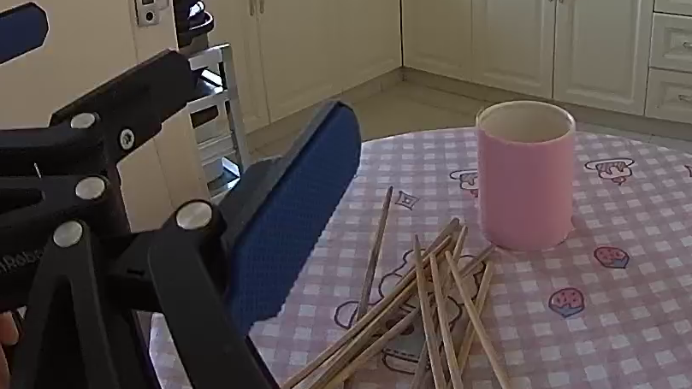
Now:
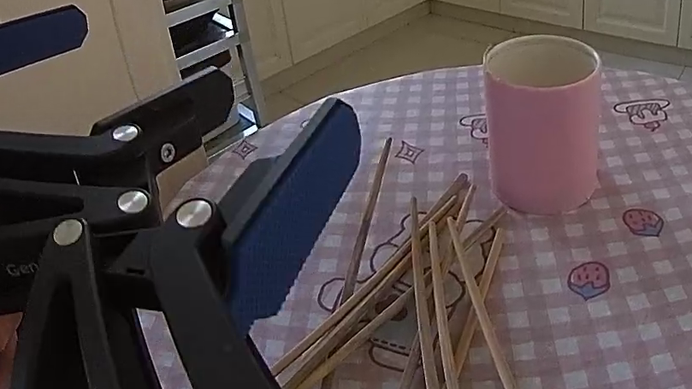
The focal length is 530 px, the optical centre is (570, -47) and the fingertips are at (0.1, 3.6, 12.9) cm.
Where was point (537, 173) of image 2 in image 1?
[522, 216]
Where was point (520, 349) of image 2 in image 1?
[511, 356]
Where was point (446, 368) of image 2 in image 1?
[451, 369]
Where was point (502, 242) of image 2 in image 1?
[492, 273]
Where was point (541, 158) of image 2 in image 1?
[525, 202]
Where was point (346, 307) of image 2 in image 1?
[361, 324]
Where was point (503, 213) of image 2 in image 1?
[491, 250]
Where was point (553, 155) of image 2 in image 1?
[536, 200]
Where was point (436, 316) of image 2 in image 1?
[440, 329]
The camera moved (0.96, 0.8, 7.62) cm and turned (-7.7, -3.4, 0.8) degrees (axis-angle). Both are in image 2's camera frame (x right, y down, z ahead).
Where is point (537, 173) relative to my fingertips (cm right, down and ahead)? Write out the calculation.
Match in image 1: (522, 216)
Lens distortion: too large to triangulate
Depth ≈ 33.8 cm
Right of the camera ≈ -2.2 cm
Down from the camera ≈ 15.0 cm
From the fingertips = (right, down, depth) - fingertips = (-2.2, 15.0, 33.8) - (0.1, 3.6, 12.9) = (-2.3, 11.4, 20.9) cm
Would the fingertips close on that exact spot? no
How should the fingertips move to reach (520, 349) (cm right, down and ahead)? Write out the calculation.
Match in image 1: (511, 356)
Lens distortion: too large to triangulate
Depth ≈ 23.1 cm
Right of the camera ≈ -2.7 cm
Down from the camera ≈ 21.9 cm
From the fingertips = (right, down, depth) - fingertips = (-2.7, 21.9, 23.1) - (0.1, 3.6, 12.9) = (-2.8, 18.3, 10.2) cm
Would the fingertips close on that exact spot? no
